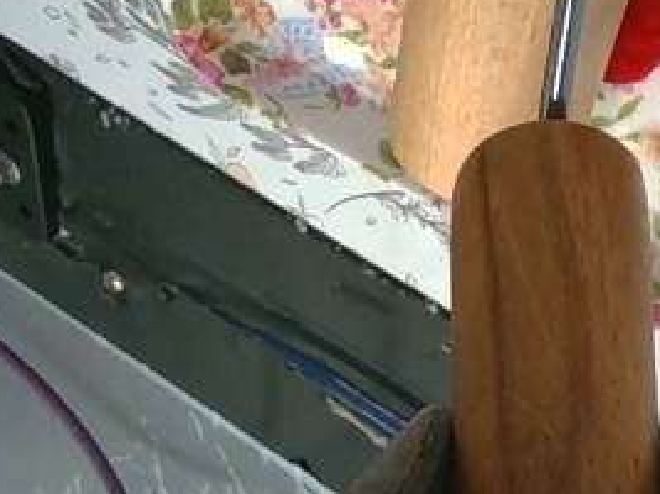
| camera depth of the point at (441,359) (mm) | 331 |
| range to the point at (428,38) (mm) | 196 |
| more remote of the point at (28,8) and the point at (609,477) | point at (28,8) |
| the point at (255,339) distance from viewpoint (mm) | 383 |
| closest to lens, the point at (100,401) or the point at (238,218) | point at (238,218) |
